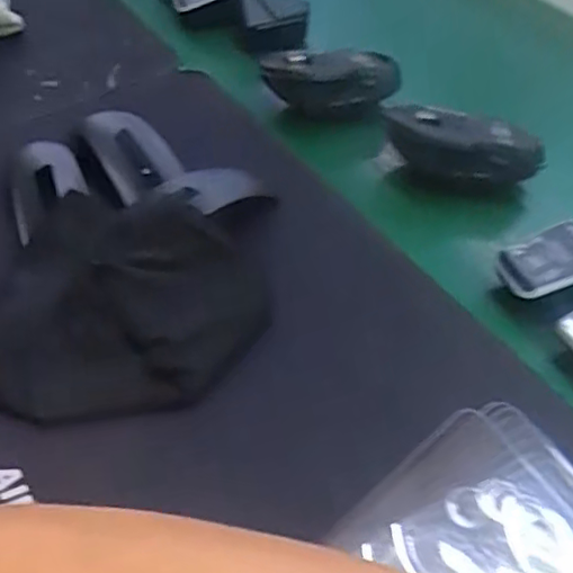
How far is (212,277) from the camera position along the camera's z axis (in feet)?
1.348

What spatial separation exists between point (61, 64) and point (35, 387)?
416mm

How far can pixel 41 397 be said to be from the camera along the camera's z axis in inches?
14.92

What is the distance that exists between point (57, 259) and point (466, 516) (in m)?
0.325

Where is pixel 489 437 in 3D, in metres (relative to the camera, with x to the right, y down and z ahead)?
(0.057, 0.042, 0.190)

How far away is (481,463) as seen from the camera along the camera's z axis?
0.629ft

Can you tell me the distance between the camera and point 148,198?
46.1 cm

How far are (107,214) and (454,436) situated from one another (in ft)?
1.071

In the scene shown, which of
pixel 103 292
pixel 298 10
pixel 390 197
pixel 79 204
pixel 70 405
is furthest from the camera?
pixel 298 10

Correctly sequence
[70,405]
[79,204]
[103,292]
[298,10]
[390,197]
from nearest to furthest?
[70,405] < [103,292] < [79,204] < [390,197] < [298,10]

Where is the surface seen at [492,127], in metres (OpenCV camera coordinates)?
(0.154, -0.119, 0.512)

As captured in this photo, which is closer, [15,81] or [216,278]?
[216,278]

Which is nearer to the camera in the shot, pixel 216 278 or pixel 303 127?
pixel 216 278

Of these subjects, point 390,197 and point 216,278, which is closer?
point 216,278

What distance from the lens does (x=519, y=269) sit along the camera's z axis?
0.427 metres

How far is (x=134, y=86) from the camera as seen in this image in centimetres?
60.5

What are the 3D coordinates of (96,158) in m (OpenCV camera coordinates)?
(-0.135, -0.091, 0.481)

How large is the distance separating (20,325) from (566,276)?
13.30 inches

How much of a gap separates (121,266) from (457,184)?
10.27 inches

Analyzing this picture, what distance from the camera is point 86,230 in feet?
1.468

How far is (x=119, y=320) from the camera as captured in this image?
399 mm

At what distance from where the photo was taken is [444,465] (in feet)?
0.641

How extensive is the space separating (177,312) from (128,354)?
37 mm
